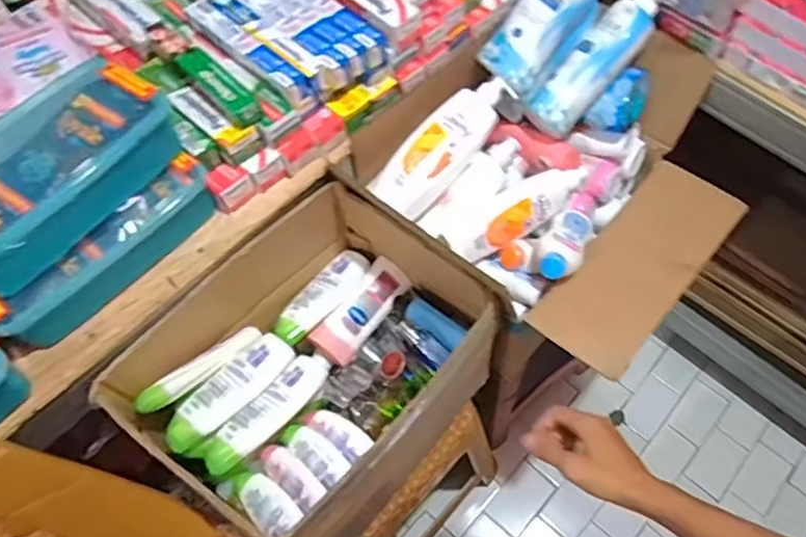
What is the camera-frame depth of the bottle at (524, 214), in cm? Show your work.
Edge pixels: (453, 250), (586, 169)
Physical span across the line of sight ~ 21.7 cm
Span in pixels = sqrt((586 - 453)**2 + (250 - 169)**2) = 156 px
Focal length ~ 620 px
Distance from the camera = focal length * physical span / span in pixels = 620 * 21.7 / 156 = 86.2 cm
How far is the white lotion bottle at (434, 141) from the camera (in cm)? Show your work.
Edge pixels: (499, 80), (389, 206)
Physical span across the line of sight ~ 22.6 cm
Span in pixels = sqrt((499 - 389)**2 + (206 - 80)**2) = 167 px
Distance from the camera = focal length * physical span / span in pixels = 620 * 22.6 / 167 = 83.9 cm
